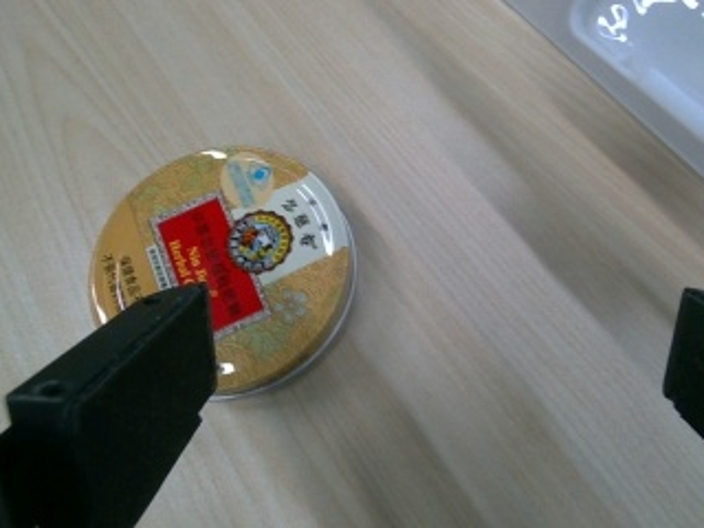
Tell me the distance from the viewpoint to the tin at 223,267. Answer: 127mm
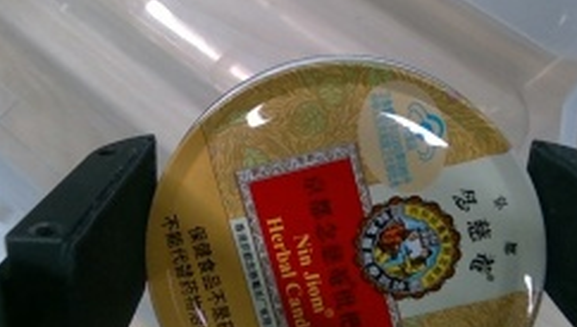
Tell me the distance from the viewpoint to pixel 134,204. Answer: 79mm
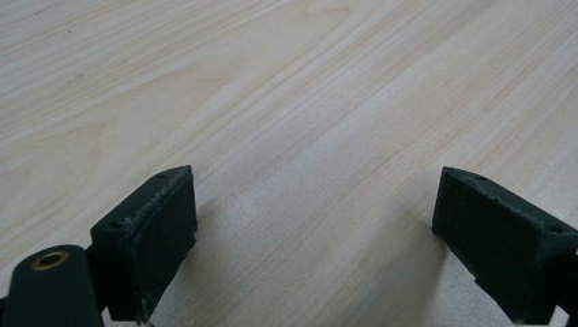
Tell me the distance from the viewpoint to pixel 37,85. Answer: 145mm
